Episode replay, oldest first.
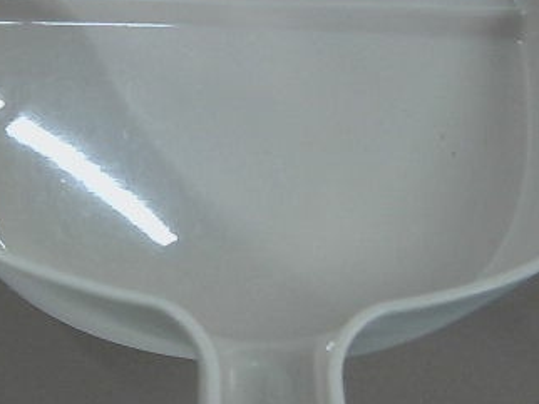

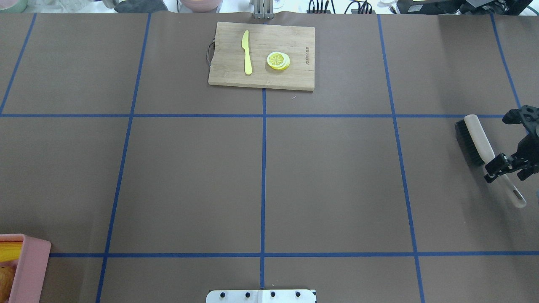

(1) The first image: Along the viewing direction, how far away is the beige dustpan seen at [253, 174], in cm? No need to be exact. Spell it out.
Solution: Twenty-four centimetres
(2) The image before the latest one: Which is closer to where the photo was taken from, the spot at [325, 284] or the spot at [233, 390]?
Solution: The spot at [233, 390]
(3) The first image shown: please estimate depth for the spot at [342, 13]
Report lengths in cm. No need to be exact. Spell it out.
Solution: Twenty-six centimetres
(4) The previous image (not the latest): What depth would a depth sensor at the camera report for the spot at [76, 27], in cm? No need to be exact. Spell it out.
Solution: Twenty-five centimetres
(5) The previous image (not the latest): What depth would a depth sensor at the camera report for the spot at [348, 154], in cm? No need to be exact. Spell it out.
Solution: Twenty-four centimetres
